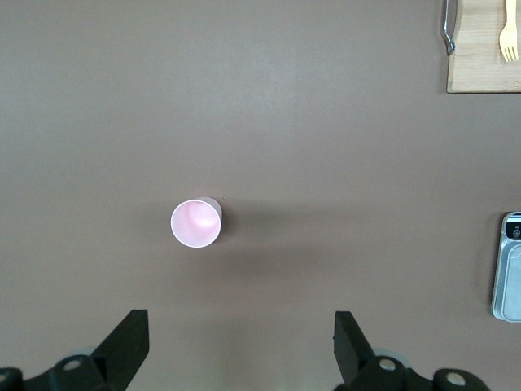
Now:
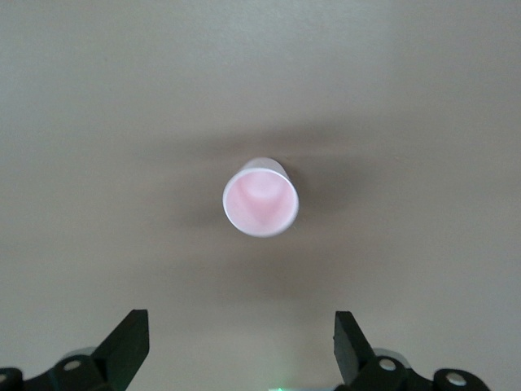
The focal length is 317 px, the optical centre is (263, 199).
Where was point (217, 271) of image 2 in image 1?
[164, 280]
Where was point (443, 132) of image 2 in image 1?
[330, 193]
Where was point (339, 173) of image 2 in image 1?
[259, 214]
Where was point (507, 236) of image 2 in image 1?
[380, 274]
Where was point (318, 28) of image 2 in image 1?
[249, 118]
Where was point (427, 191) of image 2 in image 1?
[321, 233]
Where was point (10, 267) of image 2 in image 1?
[1, 260]
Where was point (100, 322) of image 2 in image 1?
[62, 316]
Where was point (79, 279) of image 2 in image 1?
[54, 276]
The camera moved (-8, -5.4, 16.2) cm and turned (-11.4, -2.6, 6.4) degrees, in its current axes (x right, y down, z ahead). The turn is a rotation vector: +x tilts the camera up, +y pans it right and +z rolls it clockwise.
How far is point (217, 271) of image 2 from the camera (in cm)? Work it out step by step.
In image 1: (164, 280)
Lens distortion: small
Corrected for the turn = (164, 280) rotated by (11.4, 2.6, -6.4) degrees = (188, 224)
Disparity in y = 224 - 271 = -47 px
Pixels from centre = 224 - 199 = 25 px
Depth = (focal length * move down - pixels from centre * move ahead) / disparity = (317 * (-5.4) - 25 * 16.2) / (-47) = (-1711.8 - 405) / (-47) = -2116.8 / (-47) = 45.0 cm
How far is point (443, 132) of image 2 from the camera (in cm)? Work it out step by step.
In image 1: (330, 193)
Lens distortion: small
Corrected for the turn = (330, 193) rotated by (11.4, 2.6, -6.4) degrees = (342, 120)
Disparity in x = 342 - 443 = -101 px
Pixels from centre = 342 - 263 = 79 px
Depth = (focal length * move right - pixels from centre * move ahead) / disparity = (317 * (-8) - 79 * 16.2) / (-101) = (-2536 - 1279.8) / (-101) = -3815.8 / (-101) = 37.8 cm
